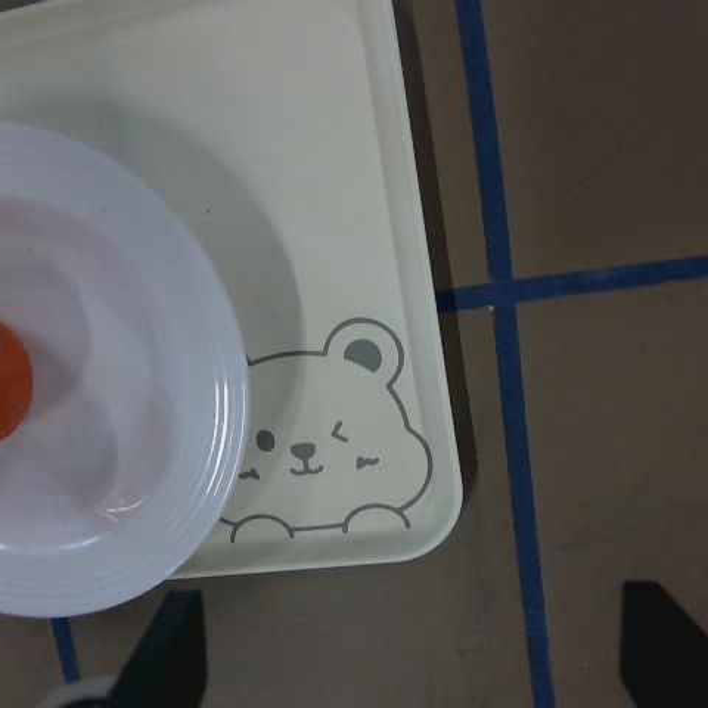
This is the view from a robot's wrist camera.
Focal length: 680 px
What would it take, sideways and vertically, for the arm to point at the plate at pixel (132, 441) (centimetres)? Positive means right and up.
-12.1, 0.1

